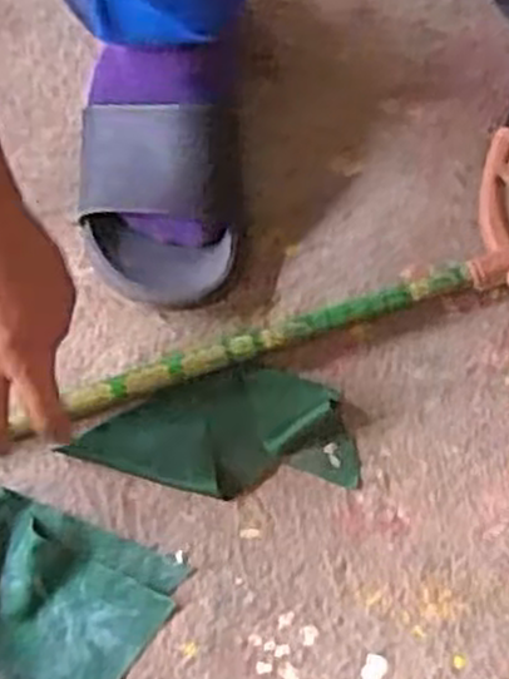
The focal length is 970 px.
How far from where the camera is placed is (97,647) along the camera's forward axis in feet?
2.011

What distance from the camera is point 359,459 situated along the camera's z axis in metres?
0.645

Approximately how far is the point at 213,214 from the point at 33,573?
0.884 feet

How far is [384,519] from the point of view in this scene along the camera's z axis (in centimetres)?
63.0

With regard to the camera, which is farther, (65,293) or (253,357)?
(253,357)

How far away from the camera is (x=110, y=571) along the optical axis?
63.4 centimetres

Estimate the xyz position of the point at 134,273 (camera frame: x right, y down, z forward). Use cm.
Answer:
(-8.0, -4.1, 67.9)

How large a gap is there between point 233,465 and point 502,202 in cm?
25.9

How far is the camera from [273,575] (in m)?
0.625

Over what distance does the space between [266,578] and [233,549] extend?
0.096ft

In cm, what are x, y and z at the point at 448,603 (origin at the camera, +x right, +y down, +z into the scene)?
(12.5, 17.0, 60.4)

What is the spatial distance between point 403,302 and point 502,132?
0.138m

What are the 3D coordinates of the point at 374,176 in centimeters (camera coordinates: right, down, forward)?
(8.7, -11.4, 72.4)

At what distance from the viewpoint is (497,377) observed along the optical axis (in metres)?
0.660

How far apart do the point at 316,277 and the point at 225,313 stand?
0.069 metres

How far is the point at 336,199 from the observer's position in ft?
2.352

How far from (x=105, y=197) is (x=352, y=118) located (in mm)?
191

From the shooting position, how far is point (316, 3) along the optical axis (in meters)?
0.797

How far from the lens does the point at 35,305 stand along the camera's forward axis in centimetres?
57.5
